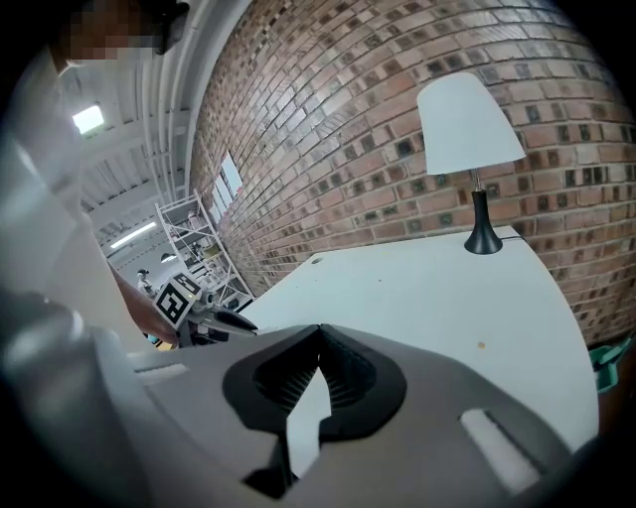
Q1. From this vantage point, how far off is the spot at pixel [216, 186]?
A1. 126.2 cm or so.

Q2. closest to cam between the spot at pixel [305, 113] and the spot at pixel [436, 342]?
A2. That's the spot at pixel [436, 342].

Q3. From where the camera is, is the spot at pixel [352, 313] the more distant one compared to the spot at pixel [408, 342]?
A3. yes

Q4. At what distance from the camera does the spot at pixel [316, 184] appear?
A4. The depth is 59.9 cm.

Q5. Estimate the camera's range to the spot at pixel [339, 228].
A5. About 64.3 cm from the camera.

